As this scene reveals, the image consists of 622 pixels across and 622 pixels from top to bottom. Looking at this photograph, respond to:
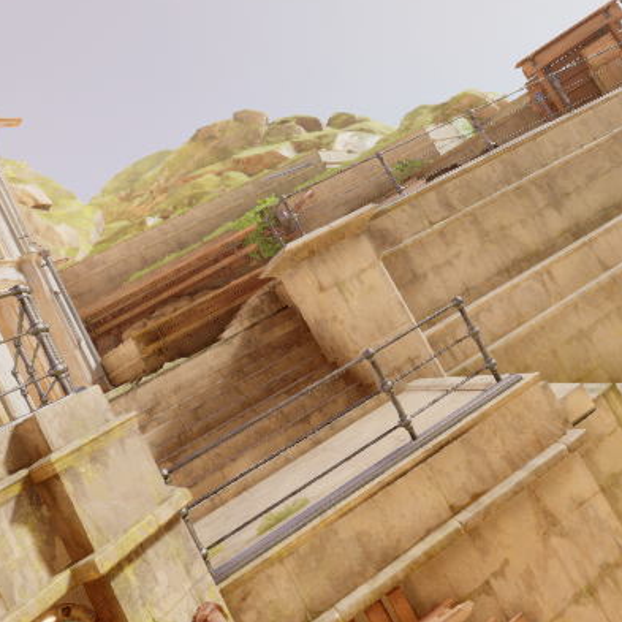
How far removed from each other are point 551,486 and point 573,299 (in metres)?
4.66

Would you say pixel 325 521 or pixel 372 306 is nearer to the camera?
pixel 325 521

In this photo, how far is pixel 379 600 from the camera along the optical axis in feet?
15.2

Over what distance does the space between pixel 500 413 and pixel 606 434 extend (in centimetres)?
127

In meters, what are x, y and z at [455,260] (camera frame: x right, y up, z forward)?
(2.36, 0.89, 8.93)

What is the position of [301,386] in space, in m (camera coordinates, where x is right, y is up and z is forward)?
(-0.19, -1.13, 7.84)

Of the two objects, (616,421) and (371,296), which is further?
(371,296)

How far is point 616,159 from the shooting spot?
1043 centimetres

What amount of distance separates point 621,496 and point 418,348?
9.38 feet

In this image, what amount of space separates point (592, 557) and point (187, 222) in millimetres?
14696

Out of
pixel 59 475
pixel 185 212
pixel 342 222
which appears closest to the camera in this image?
pixel 59 475

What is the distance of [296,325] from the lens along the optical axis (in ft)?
31.2

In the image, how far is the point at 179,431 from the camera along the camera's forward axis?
7716 mm

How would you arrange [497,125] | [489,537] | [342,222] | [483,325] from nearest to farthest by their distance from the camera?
[489,537] → [342,222] → [483,325] → [497,125]

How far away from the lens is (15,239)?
43.5 feet

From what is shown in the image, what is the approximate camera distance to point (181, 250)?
55.6ft

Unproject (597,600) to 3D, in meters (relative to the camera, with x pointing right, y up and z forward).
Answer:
(2.62, -2.68, 5.32)

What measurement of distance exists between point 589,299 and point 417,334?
363 cm

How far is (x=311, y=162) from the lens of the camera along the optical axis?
60.6 feet

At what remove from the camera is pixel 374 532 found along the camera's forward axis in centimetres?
473

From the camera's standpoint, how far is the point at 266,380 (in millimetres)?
8281

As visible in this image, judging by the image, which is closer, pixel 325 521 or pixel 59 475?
pixel 59 475

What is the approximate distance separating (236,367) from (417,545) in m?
4.65
